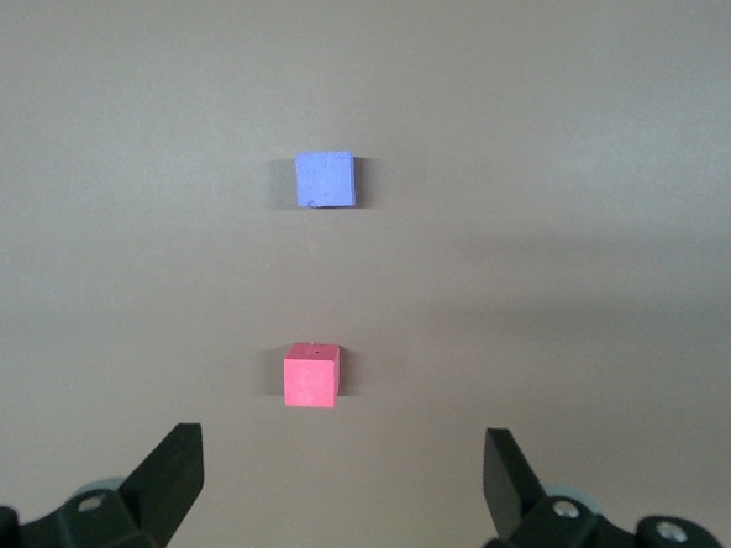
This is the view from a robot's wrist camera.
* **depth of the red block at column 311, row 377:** 22 in
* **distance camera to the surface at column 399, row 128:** 23 in
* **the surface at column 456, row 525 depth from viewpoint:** 26 in
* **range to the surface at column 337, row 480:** 26 in
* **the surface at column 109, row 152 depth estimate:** 23 in
